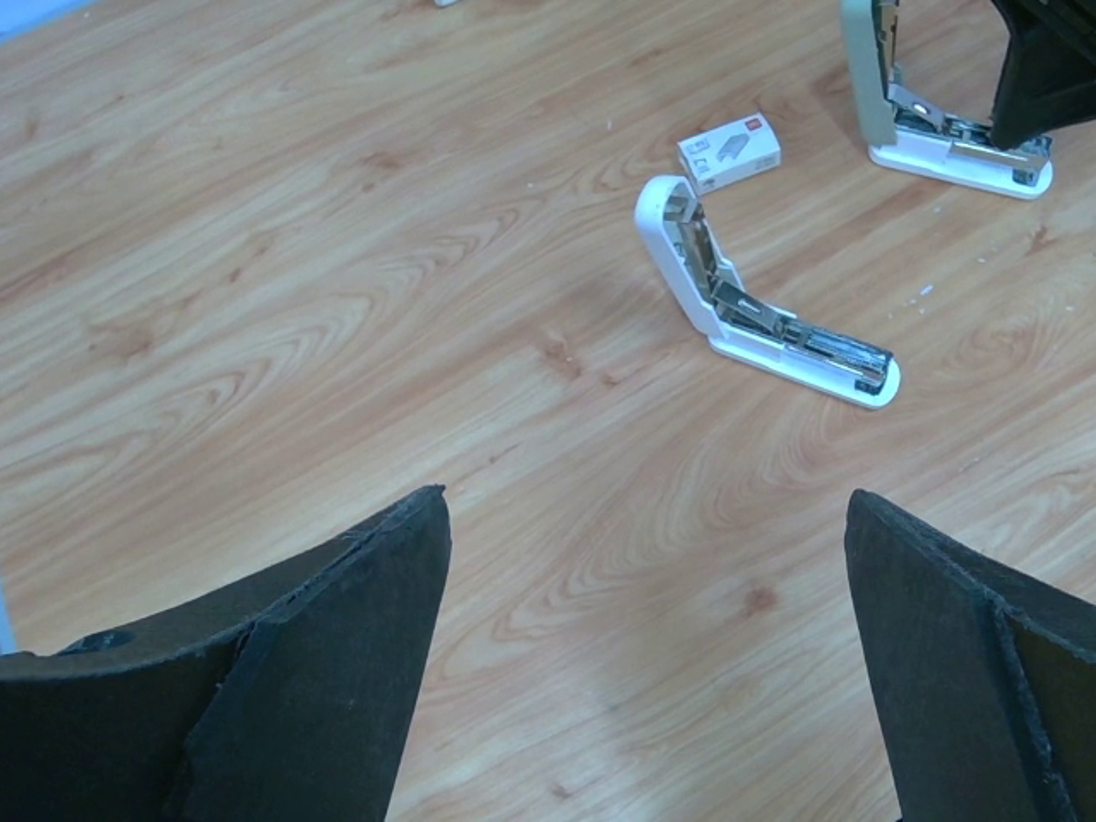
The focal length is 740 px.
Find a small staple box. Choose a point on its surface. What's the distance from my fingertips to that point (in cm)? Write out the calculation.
Where the fingertips would meet: at (644, 505), depth ≈ 14.9 cm
Small staple box: at (732, 153), depth ≈ 43.4 cm
Ahead = object depth − fingertip depth = 43.4 − 14.9 = 28.5 cm
Right of the fingertips ≈ 4.9 cm
Down from the fingertips ≈ -17.3 cm
Total distance = √(ahead² + right² + down²) = √(28.5² + 4.9² + (-17.3)²) = 33.7 cm
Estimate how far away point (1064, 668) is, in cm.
7.3
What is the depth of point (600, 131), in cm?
46.4
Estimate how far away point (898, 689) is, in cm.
11.8
